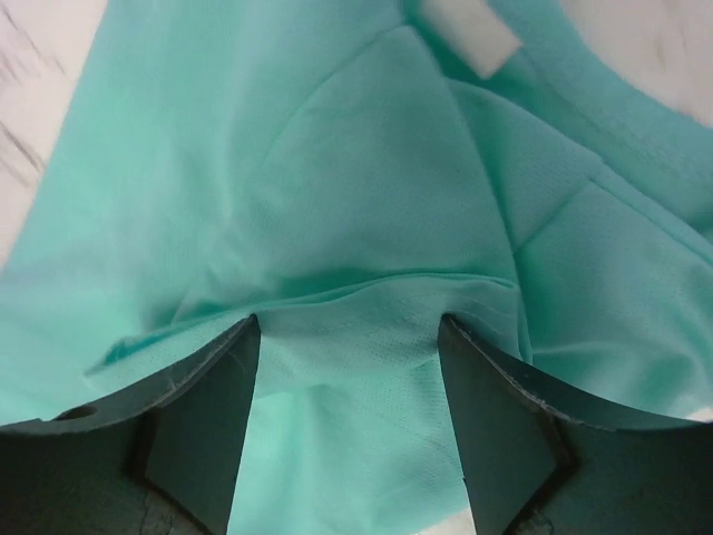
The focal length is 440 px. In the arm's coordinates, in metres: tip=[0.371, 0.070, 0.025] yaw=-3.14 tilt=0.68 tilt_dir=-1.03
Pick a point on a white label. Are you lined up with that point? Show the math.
White label: at (469, 25)
Spot straight below the gripper: (348, 329)
Gap right in the image ≈ 0.032 m
Gap up in the image ≈ 0.094 m
Image right, in the arm's axes = (cos(yaw), sin(yaw)) = (cos(-3.14), sin(-3.14)) = (-1.000, -0.002)
Image up, in the arm's axes = (-sin(yaw), cos(yaw)) = (0.002, -1.000)
Move = gap right × image right + gap up × image up = 0.032 × (-1.000, -0.002) + 0.094 × (0.002, -1.000) = (-0.032, -0.094) m
Goal = tip + move = (0.371, 0.070) + (-0.032, -0.094) = (0.339, -0.024) m
Distance to move = √((-0.032)² + (-0.094)²) = 0.099 m
Lined up (within 0.02 m)? 0.099 ≥ 0.02, so no
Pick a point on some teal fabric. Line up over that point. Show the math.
Teal fabric: at (295, 162)
Spot straight below the gripper: (348, 329)
Gap right in the image ≈ -0.021 m
Gap up in the image ≈ 0.055 m
Image right, in the arm's axes = (cos(yaw), sin(yaw)) = (cos(-3.14), sin(-3.14)) = (-1.000, -0.002)
Image up, in the arm's axes = (-sin(yaw), cos(yaw)) = (0.002, -1.000)
Move = gap right × image right + gap up × image up = -0.021 × (-1.000, -0.002) + 0.055 × (0.002, -1.000) = (0.021, -0.055) m
Goal = tip + move = (0.371, 0.070) + (0.021, -0.055) = (0.392, 0.015) m
Distance to move = √(0.021² + (-0.055)²) = 0.059 m
Lined up already (within 0.02 m)? 0.059 ≥ 0.02, so no
